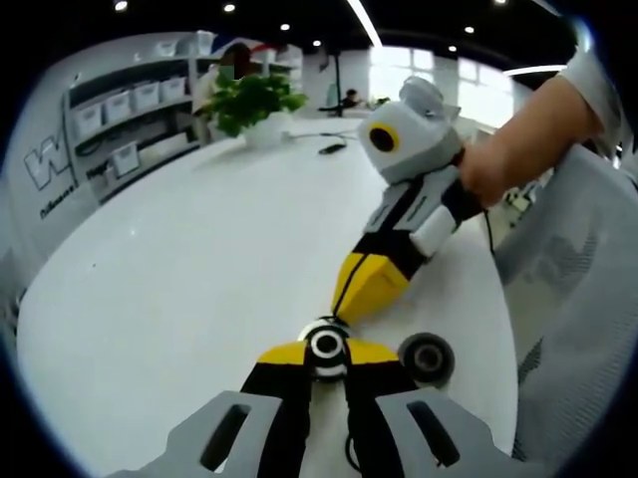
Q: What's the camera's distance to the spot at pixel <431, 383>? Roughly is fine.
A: 0.10m
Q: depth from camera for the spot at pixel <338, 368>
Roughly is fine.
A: 0.11m
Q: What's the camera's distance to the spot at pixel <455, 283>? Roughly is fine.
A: 0.18m
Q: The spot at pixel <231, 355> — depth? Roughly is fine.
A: 0.13m
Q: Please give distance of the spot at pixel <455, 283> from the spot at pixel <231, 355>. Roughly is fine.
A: 0.21m
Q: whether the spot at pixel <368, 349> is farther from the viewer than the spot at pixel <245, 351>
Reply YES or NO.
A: NO
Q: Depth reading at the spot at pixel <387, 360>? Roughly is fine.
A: 0.08m
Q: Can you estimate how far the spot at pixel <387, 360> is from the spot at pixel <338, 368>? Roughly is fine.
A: 0.04m
